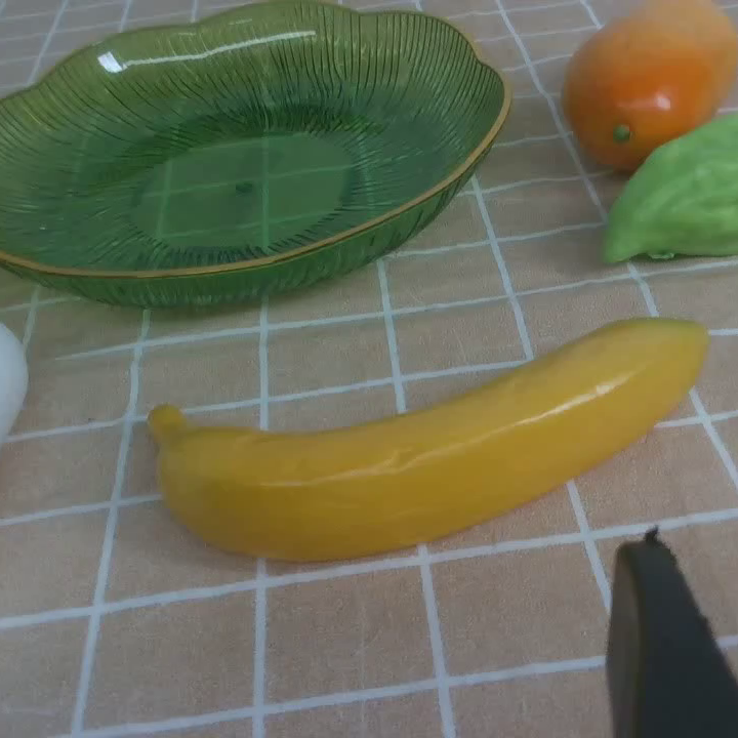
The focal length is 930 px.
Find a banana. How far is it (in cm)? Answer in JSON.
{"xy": [419, 451], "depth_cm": 25.6}
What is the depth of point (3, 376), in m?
0.307
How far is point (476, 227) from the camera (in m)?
0.396
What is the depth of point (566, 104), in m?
0.404
